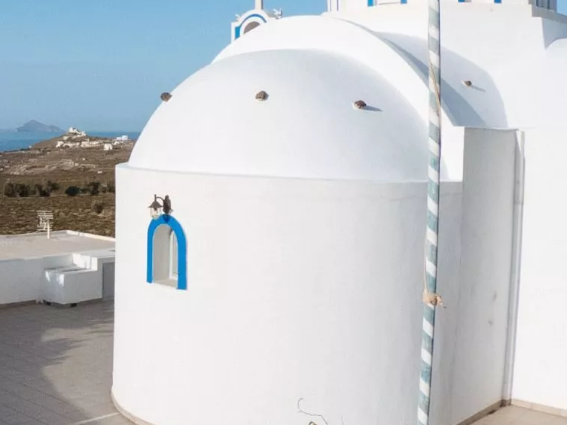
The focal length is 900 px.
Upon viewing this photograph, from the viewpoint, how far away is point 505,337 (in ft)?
34.7

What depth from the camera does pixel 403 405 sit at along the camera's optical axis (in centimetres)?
911

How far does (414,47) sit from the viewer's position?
422 inches

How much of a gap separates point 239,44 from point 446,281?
4232 millimetres

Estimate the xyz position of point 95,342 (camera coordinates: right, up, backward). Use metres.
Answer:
(-2.70, -1.80, -12.92)

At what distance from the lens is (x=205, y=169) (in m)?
9.00

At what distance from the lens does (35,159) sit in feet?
215

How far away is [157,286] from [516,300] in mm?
4112

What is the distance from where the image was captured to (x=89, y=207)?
33230 mm

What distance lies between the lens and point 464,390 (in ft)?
32.6

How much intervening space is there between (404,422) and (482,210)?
2.38 m

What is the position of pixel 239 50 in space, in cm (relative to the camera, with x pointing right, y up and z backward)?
(-59, 213, -1151)

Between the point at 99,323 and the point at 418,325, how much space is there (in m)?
6.60

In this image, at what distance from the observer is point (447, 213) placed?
9.29m

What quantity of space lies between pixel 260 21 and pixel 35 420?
6690 millimetres

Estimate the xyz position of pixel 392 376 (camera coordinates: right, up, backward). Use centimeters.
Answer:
(101, -152, -895)

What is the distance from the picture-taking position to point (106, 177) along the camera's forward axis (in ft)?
152
